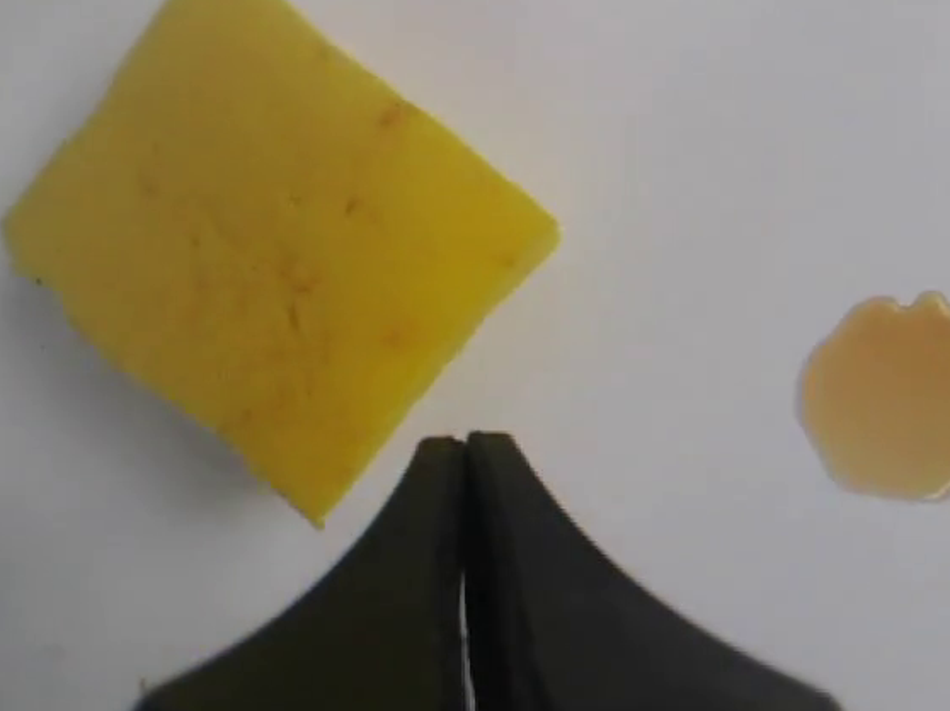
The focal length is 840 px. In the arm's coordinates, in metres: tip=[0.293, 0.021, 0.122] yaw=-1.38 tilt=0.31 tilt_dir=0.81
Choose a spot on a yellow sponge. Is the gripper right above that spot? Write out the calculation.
Yellow sponge: at (276, 250)
Going straight down, the gripper lands at: (547, 364)
Error right in the picture ~ -0.064 m
Error up in the picture ~ 0.036 m
Picture right, in the arm's axes = (cos(yaw), sin(yaw)) = (cos(-1.38), sin(-1.38)) = (0.190, -0.982)
Picture up, in the arm's axes = (-sin(yaw), cos(yaw)) = (0.982, 0.190)
Move = error right * picture right + error up * picture up = -0.064 * (0.190, -0.982) + 0.036 * (0.982, 0.190) = (0.023, 0.070) m
Target = tip + move = (0.293, 0.021) + (0.023, 0.070) = (0.316, 0.091) m
Distance to move = sqrt(0.023**2 + 0.070**2) = 0.074 m
Lined up (within 0.02 m)? 0.074 >= 0.02, so no
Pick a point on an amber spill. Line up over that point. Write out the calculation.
Amber spill: at (901, 397)
Going straight down, the gripper lands at: (547, 364)
Error right in the picture ~ 0.099 m
Error up in the picture ~ -0.005 m
Picture right, in the arm's axes = (cos(yaw), sin(yaw)) = (cos(-1.38), sin(-1.38)) = (0.190, -0.982)
Picture up, in the arm's axes = (-sin(yaw), cos(yaw)) = (0.982, 0.190)
Move = error right * picture right + error up * picture up = 0.099 * (0.190, -0.982) + (-0.005) * (0.982, 0.190) = (0.014, -0.098) m
Target = tip + move = (0.293, 0.021) + (0.014, -0.098) = (0.307, -0.077) m
Distance to move = sqrt(0.014**2 + (-0.098)**2) = 0.099 m
Lined up before the move (within 0.02 m)? 0.099 >= 0.02, so no
